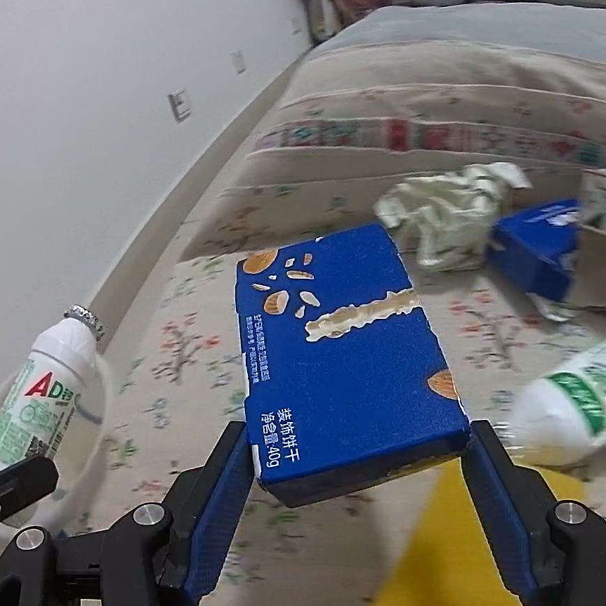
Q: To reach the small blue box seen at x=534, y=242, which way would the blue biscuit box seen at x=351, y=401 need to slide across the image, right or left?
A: right
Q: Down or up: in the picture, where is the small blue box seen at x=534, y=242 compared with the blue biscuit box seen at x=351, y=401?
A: up
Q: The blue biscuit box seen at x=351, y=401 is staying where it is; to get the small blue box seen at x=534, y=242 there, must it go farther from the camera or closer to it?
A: closer
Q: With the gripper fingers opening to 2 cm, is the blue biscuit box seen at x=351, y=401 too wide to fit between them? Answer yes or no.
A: yes
